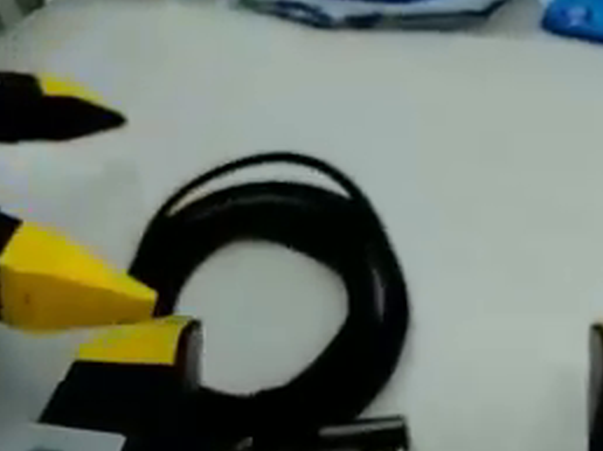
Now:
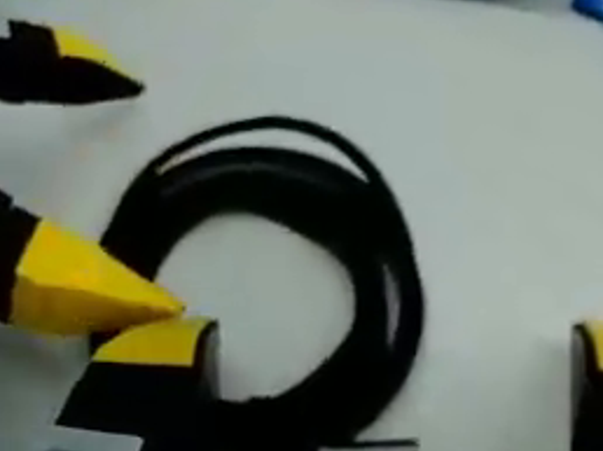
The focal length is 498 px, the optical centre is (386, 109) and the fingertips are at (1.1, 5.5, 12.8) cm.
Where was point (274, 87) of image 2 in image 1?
[270, 130]
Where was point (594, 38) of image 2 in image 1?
[566, 54]
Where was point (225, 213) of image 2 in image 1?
[231, 242]
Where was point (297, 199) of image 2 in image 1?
[293, 222]
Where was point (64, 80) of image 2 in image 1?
[54, 122]
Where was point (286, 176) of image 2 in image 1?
[280, 203]
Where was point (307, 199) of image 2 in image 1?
[300, 220]
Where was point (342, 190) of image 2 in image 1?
[327, 208]
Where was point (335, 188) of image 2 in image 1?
[321, 207]
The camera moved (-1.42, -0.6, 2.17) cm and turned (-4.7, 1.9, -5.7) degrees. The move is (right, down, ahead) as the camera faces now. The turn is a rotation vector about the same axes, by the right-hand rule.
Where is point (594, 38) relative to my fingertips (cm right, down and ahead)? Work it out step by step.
In image 1: (566, 54)
Lens distortion: too large to triangulate
Depth ≈ 23.0 cm
Right of the camera ≈ 10.3 cm
Down from the camera ≈ -3.5 cm
From the fingertips = (right, down, depth) − fingertips = (10.3, -3.5, 23.0) − (1.1, 5.5, 12.8) = (9.2, -9.0, 10.2) cm
Between the fingers? no
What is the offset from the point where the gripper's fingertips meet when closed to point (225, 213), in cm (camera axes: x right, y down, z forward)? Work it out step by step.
In image 1: (231, 242)
Lens distortion: large, but it mostly cancels out here
With the camera's turn undone = (231, 242) rotated by (4.7, -1.9, 5.7) degrees = (205, 184)
Disparity in y = 184 − 213 = -29 px
Pixels from centre = 184 − 109 = 75 px
Depth = (focal length × move down − pixels from centre × move ahead) ÷ disparity = (498 × (-0.6) − 75 × 2.17) ÷ (-29) = (-298.8 − 162.75) ÷ (-29) = -461.55 ÷ (-29) = 15.9 cm
Right of the camera ≈ -5.4 cm
Down from the camera ≈ 3.5 cm
From the fingertips = (right, down, depth) − fingertips = (-5.4, 3.5, 15.9) − (1.1, 5.5, 12.8) = (-6.5, -2.0, 3.1) cm
Between the fingers? no
